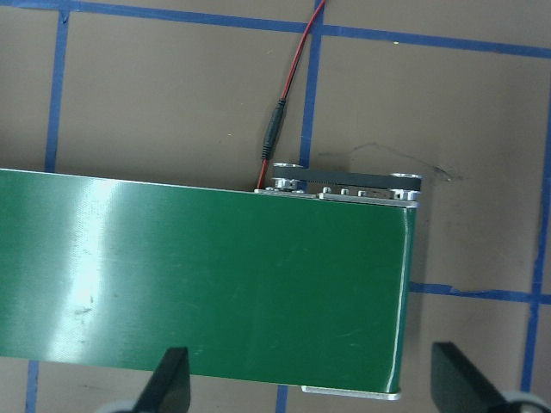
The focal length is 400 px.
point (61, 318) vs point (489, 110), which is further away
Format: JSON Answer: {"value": "point (489, 110)"}
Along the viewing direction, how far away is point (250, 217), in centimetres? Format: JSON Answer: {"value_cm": 32.3}
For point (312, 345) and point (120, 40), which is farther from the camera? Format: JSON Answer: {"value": "point (120, 40)"}
